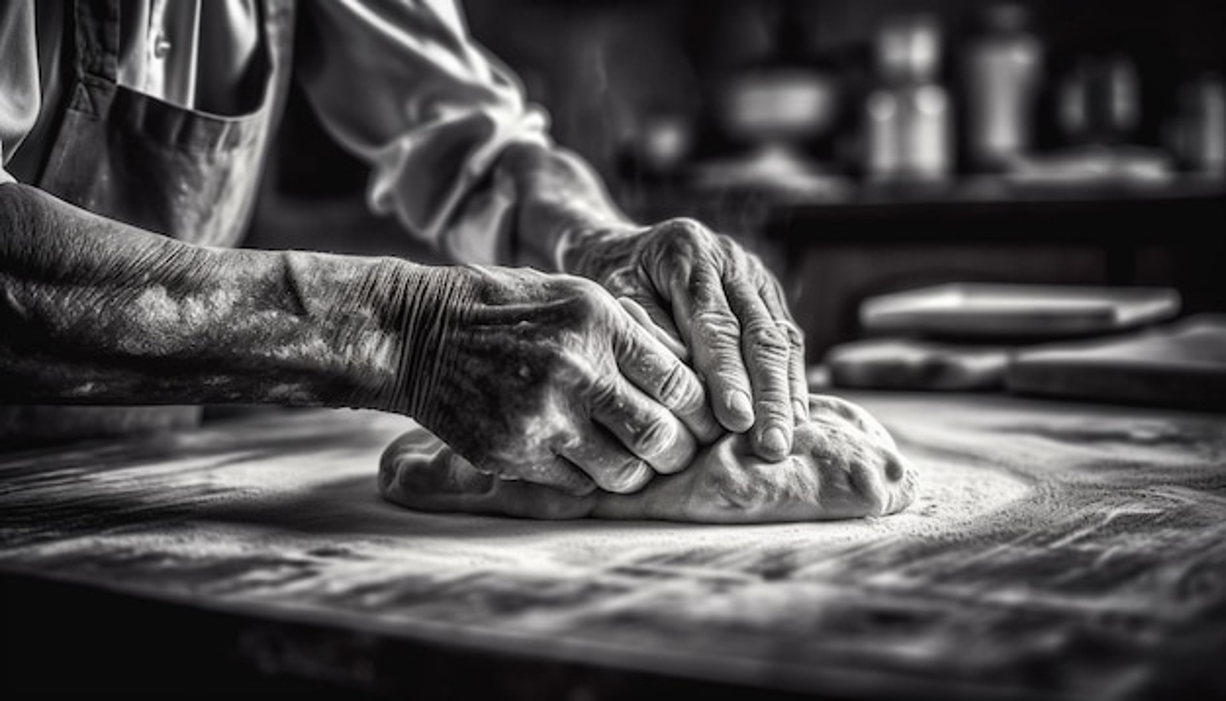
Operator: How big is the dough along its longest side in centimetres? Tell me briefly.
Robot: The object referred to as the dough is roughly 26.0cm long.
